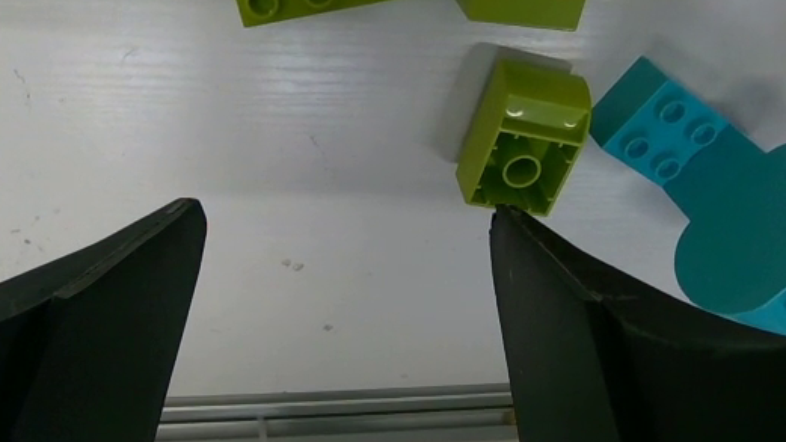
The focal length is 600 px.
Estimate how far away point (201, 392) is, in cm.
28.3
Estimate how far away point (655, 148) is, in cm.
20.2
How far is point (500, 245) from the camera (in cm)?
13.5
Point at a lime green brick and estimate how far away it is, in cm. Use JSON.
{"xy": [530, 127], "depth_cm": 19.2}
